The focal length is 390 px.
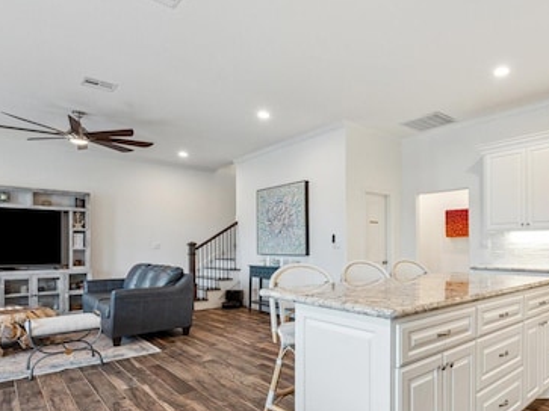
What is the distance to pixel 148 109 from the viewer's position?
548 cm

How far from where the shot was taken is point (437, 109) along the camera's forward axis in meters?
4.82

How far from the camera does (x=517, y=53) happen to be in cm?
331

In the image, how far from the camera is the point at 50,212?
7304 mm

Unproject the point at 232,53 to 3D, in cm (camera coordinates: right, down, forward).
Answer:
(-32, -134, 382)

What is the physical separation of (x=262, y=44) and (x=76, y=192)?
5175mm

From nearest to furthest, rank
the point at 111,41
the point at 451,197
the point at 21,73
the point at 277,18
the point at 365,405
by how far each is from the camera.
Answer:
the point at 365,405 → the point at 277,18 → the point at 111,41 → the point at 21,73 → the point at 451,197

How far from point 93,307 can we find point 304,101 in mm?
3964

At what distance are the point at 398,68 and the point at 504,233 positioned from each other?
2513 millimetres

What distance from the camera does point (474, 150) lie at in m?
5.07

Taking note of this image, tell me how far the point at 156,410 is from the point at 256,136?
4407mm

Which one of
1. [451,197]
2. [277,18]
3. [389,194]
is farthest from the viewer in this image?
[451,197]

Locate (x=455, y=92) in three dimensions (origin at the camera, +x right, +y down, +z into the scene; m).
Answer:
(2.10, -1.29, 4.27)

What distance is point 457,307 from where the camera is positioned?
1712mm

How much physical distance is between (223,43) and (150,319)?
332 centimetres

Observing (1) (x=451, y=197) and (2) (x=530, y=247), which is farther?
(1) (x=451, y=197)

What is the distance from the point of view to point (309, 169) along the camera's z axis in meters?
6.22

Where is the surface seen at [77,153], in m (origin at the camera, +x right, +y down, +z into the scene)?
(-3.28, -0.85, 7.83)

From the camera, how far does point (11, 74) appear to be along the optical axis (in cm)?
460

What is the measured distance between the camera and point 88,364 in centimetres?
423

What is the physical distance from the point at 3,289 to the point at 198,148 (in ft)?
11.8

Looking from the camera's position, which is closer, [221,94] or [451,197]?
[221,94]

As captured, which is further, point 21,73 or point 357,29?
point 21,73
